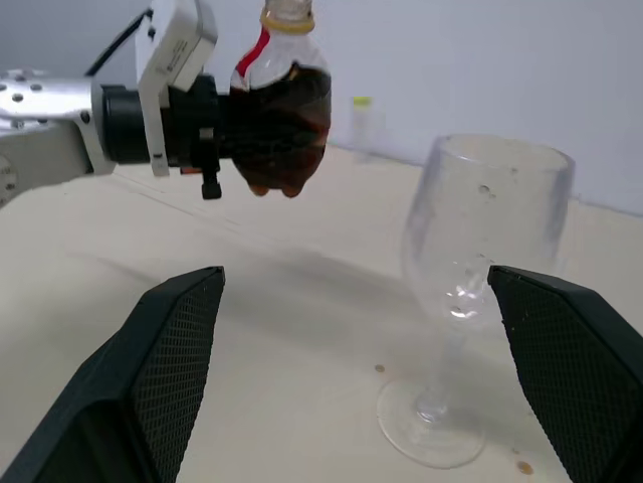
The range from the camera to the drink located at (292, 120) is 10 in.
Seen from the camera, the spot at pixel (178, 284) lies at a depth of 3 in.
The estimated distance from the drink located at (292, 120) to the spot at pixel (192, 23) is 3 in.
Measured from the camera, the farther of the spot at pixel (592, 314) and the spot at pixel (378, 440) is the spot at pixel (378, 440).
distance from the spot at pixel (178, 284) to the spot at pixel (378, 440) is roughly 8 in
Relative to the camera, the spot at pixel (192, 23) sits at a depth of 7 in.
